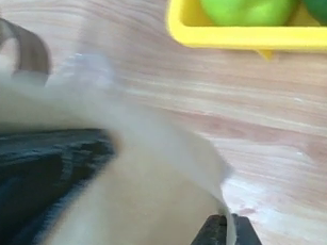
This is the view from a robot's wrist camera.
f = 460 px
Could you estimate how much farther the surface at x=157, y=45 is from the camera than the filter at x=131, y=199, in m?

0.241

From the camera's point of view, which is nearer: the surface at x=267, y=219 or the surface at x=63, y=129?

surface at x=63, y=129

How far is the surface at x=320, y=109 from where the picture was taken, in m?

0.326

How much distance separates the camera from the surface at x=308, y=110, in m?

0.331

